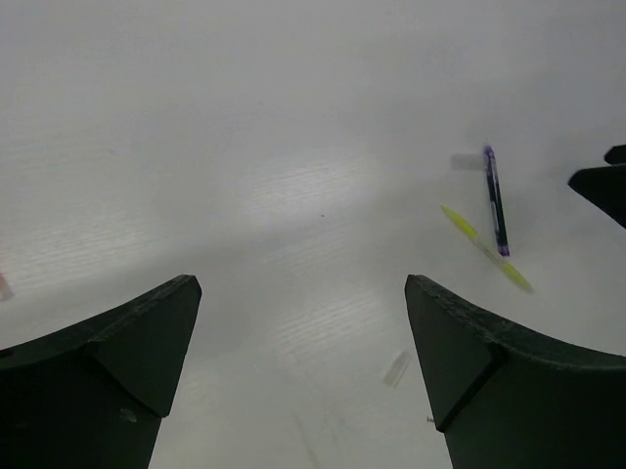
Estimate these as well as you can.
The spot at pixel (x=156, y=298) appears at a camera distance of 115 mm.
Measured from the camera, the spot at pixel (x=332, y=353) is 326 mm away.
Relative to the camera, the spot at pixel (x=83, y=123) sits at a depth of 262 mm.
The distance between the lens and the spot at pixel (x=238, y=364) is 296 mm.
